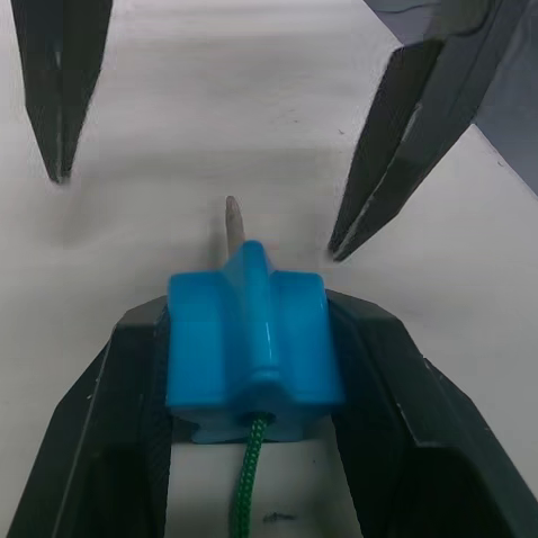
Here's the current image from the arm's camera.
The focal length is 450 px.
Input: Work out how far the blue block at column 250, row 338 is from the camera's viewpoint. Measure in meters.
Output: 0.072
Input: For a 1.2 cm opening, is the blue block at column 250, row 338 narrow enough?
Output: no
